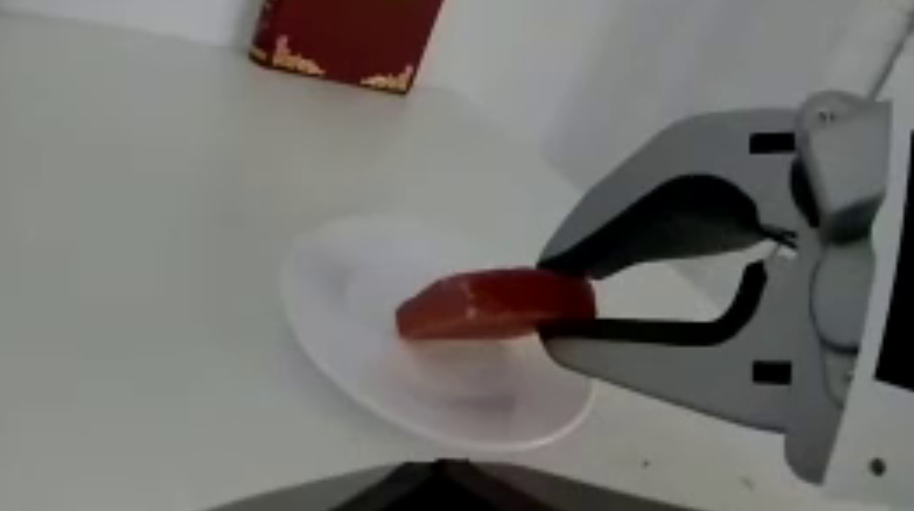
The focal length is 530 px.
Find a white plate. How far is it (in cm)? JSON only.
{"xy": [348, 274], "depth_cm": 25.1}
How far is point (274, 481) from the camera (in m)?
0.149
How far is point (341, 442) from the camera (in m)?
0.172
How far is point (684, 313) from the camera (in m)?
0.363
